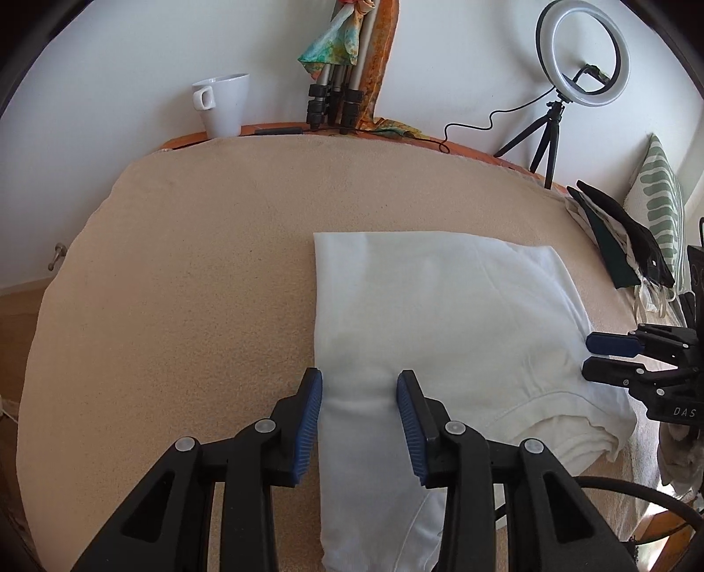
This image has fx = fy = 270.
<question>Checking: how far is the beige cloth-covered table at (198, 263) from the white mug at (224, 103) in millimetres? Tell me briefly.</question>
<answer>I'd say 263 millimeters.</answer>
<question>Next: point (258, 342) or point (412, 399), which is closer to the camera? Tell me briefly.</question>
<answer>Point (412, 399) sits closer.</answer>
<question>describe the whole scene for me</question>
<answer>A white garment lies partly folded on a beige covered surface, with black gripper fingers with blue pads in the foreground and another gripper at the right edge. Along the back by a pale wall are a white mug, some tripod legs with colorful cloth, and a ring light. Dark fabric items and a green-and-white patterned cushion are on the right.</answer>
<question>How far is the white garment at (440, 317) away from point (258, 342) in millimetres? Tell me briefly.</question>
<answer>I get 104 millimeters.</answer>
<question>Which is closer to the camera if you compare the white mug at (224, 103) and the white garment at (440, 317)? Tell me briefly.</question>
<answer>I'd say the white garment.</answer>
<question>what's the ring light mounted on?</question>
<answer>a small black tripod</answer>
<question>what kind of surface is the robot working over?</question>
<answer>a beige, fabric-like cover</answer>
